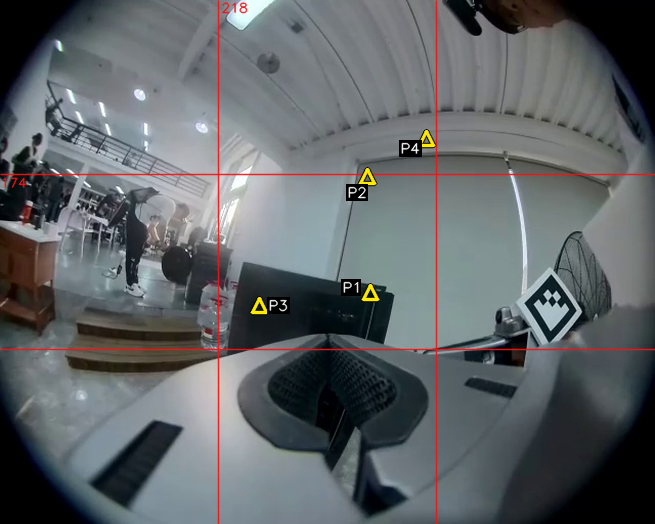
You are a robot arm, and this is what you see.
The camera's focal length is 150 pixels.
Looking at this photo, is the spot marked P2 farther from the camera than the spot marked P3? yes
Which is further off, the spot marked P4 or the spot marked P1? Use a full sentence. Comparing the spot marked P4 with the spot marked P1, the object at greater depth is the spot marked P4.
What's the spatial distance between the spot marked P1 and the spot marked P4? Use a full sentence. In the real scene, the spot marked P1 and the spot marked P4 are separated by 2.210 m, point to point.
